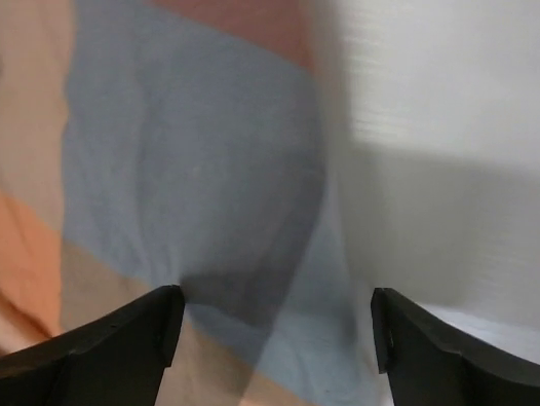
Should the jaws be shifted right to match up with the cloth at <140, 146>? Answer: No.
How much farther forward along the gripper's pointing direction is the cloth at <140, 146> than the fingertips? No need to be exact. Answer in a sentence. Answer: The axial distance from the jaws to the cloth at <140, 146> is 0.04m.
